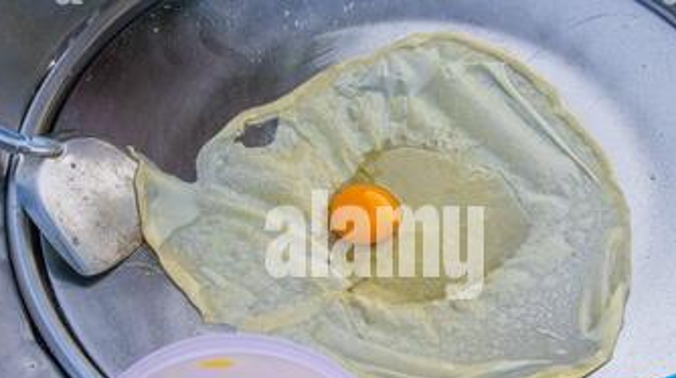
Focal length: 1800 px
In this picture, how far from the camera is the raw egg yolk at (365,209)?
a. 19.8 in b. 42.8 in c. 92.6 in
b. 42.8 in
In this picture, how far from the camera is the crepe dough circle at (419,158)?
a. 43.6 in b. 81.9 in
a. 43.6 in
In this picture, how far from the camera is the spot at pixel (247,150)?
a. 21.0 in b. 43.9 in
b. 43.9 in
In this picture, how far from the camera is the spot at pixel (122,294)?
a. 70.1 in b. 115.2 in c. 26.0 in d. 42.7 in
d. 42.7 in
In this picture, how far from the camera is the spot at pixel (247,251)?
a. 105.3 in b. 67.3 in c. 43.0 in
c. 43.0 in
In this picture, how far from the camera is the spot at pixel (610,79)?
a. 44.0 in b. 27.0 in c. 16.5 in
a. 44.0 in
